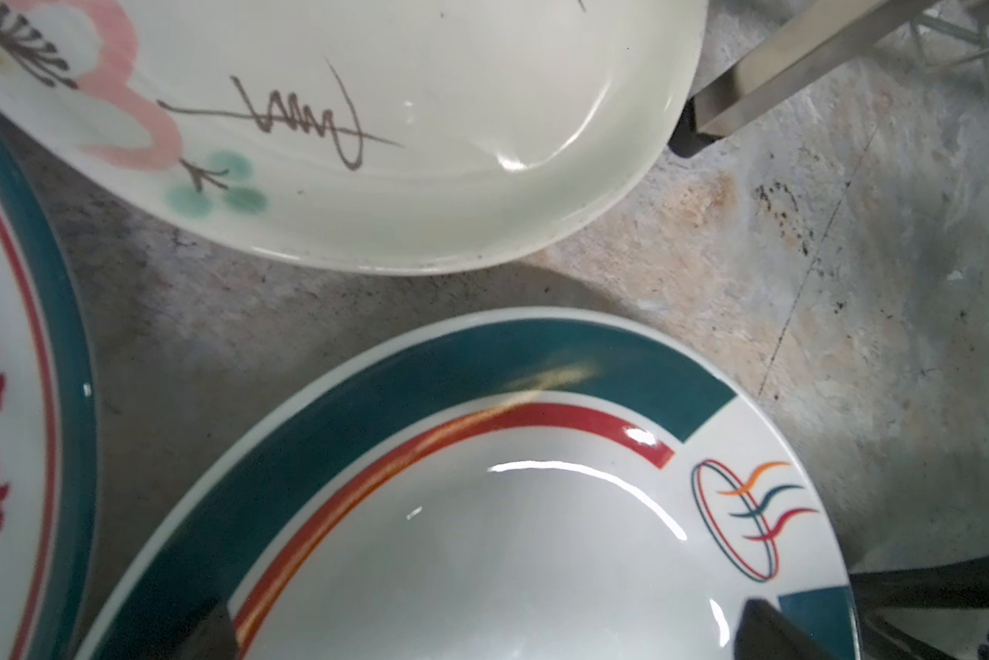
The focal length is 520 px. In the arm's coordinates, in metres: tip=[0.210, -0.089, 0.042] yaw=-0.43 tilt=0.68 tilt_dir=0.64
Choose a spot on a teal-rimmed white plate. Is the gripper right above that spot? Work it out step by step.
Teal-rimmed white plate: at (487, 537)
Where the gripper would land: (429, 568)
Error right in the picture ≈ 0.015 m
Error up in the picture ≈ 0.005 m
Picture right, in the arm's axes = (cos(yaw), sin(yaw)) = (cos(-0.43), sin(-0.43)) = (0.909, -0.417)
Picture up, in the arm's axes = (-sin(yaw), cos(yaw)) = (0.417, 0.909)
Move = error right · picture right + error up · picture up = 0.015 · (0.909, -0.417) + 0.005 · (0.417, 0.909) = (0.016, -0.002) m
New position = tip + move = (0.210, -0.089) + (0.016, -0.002) = (0.226, -0.091) m
Distance to move = √(0.016² + (-0.002)²) = 0.016 m
Lined up (within 0.02 m)? 0.016 < 0.02, so yes
